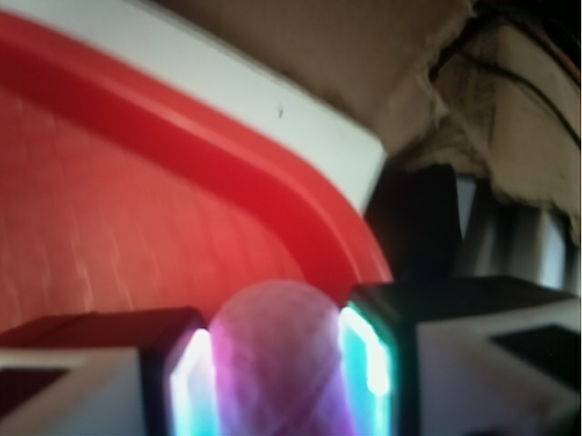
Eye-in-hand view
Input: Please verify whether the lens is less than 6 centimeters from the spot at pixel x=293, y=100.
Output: Nope.
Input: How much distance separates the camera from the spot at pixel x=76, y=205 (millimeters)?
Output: 79 millimeters.
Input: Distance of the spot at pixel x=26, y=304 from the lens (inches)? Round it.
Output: 3 inches.
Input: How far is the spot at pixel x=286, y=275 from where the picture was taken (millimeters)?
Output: 91 millimeters.
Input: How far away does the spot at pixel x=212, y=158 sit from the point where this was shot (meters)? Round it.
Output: 0.08 meters.
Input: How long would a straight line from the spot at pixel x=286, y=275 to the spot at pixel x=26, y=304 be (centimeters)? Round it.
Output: 7 centimeters.
